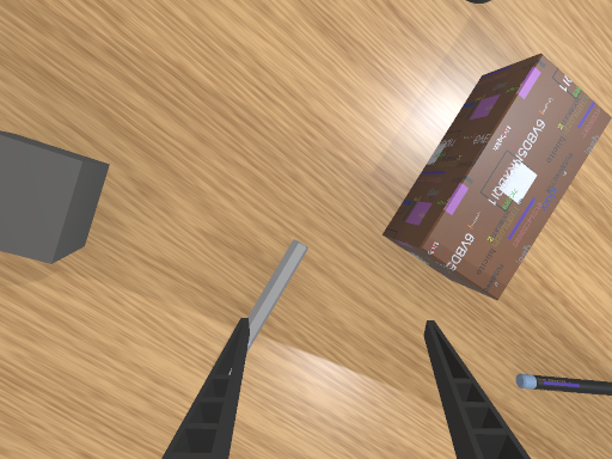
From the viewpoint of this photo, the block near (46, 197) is 15.3 cm away.
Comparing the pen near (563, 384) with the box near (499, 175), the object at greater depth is the pen.
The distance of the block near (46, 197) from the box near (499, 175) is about 18.8 cm.
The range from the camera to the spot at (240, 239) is 21.1 cm.
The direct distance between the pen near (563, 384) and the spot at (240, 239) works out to 21.9 cm.
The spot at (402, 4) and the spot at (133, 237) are 18.0 cm apart.
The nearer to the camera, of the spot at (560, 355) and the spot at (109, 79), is the spot at (109, 79).
